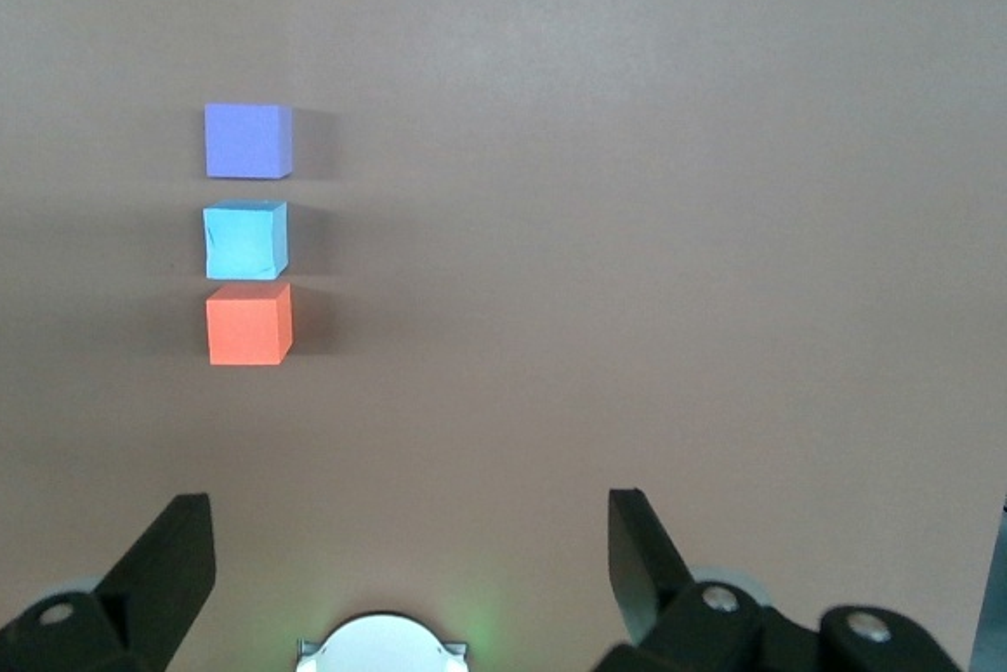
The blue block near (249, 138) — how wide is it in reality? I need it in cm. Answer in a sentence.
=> It measures about 6.9cm.
